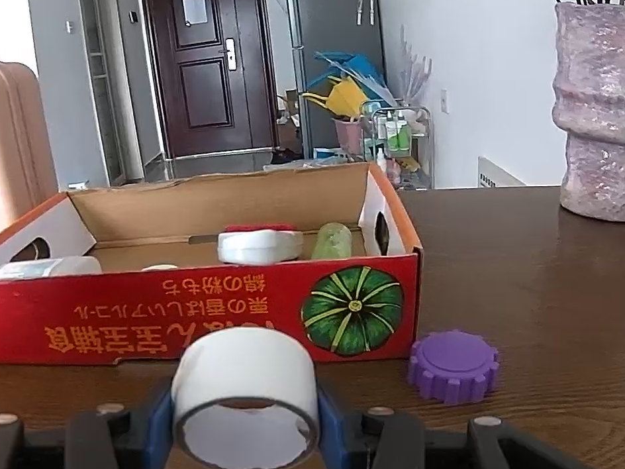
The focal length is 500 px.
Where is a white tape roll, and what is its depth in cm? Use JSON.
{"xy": [242, 390], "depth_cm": 11.5}
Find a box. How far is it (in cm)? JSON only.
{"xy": [356, 307], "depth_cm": 27.5}
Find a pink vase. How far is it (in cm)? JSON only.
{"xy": [606, 49], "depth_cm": 36.5}
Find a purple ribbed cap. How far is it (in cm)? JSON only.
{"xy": [451, 366], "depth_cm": 25.0}
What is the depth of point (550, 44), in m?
0.84
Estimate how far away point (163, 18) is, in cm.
427.7
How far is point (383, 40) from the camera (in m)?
2.64
